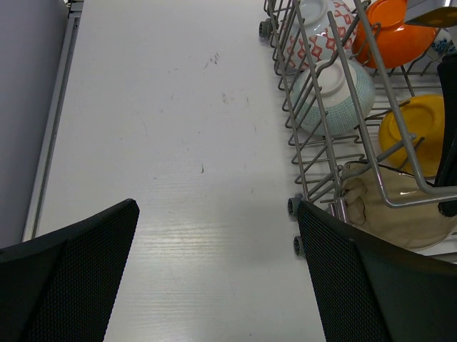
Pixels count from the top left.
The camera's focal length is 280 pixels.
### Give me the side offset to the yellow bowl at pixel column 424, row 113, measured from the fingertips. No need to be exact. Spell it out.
right: ten inches

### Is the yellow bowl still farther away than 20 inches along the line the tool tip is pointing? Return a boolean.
false

